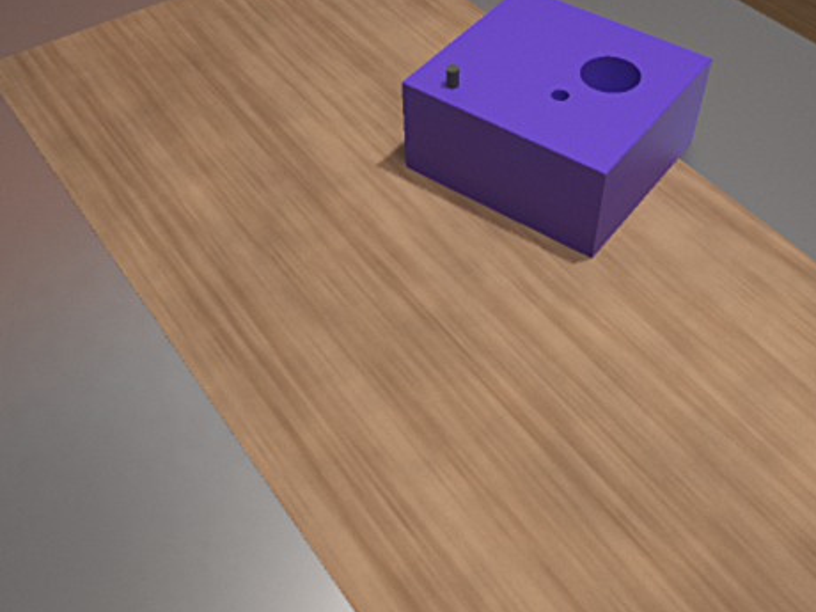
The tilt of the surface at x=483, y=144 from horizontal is 90°.
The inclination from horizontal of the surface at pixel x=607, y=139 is 0°.
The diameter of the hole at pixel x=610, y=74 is 35 millimetres.
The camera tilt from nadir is 41°.
